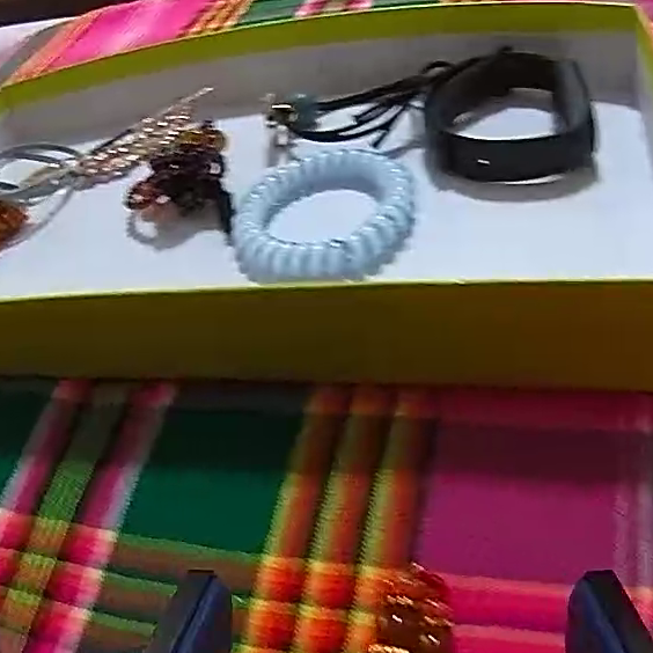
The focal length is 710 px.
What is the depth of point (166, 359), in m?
0.165
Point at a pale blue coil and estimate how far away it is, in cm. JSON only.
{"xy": [357, 255], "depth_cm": 18.2}
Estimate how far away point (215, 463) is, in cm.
15.6
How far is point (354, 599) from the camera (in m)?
0.131
